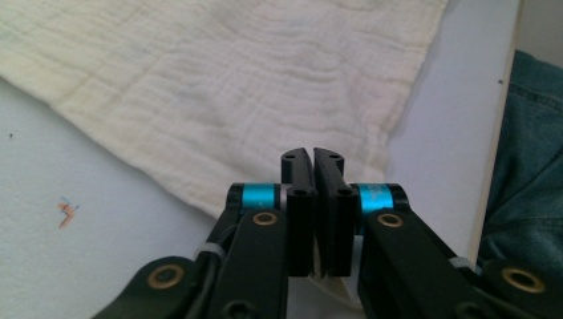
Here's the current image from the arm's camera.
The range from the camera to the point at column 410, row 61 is 170 mm.
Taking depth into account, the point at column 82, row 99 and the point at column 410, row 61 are 183 mm apart.
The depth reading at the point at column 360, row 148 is 138 mm.
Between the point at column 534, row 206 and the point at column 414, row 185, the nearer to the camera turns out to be the point at column 414, row 185.
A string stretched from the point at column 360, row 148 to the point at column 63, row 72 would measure 164 mm.
